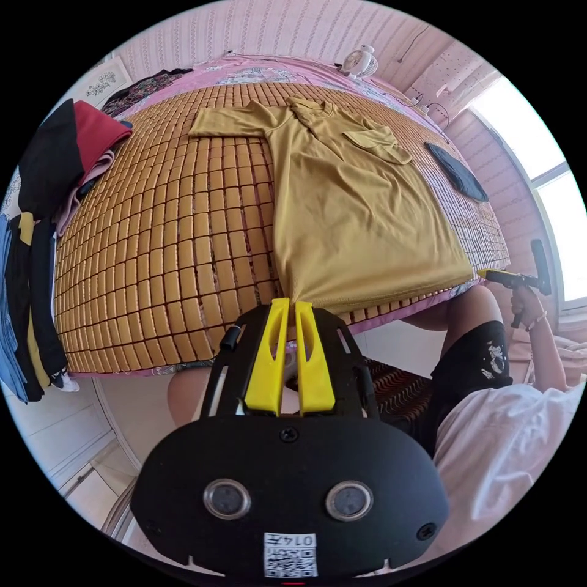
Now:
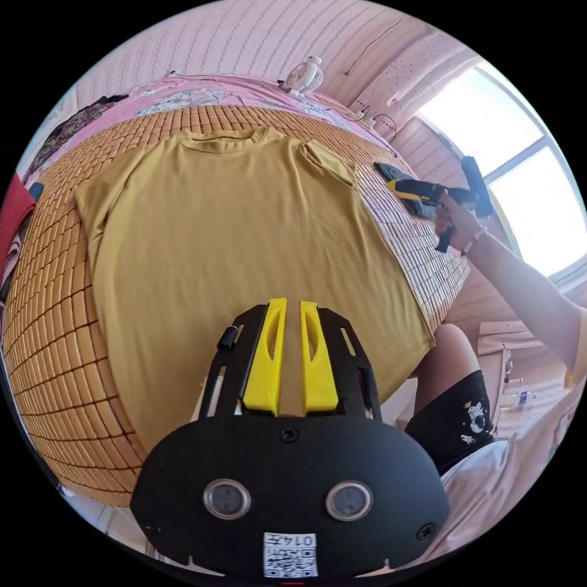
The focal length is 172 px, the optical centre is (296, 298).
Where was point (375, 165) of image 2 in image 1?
[425, 144]
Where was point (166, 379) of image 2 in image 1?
[267, 226]
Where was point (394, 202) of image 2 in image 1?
[438, 175]
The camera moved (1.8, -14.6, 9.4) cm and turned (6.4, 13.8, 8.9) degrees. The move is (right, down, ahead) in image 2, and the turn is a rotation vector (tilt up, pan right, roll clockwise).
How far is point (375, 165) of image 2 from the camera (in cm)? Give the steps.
Same point in image 1: (425, 144)
Lens distortion: too large to triangulate
Estimated depth ≈ 48.1 cm
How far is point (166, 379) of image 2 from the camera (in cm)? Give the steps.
Same point in image 1: (267, 226)
Lens distortion: too large to triangulate
Estimated depth ≈ 13.1 cm
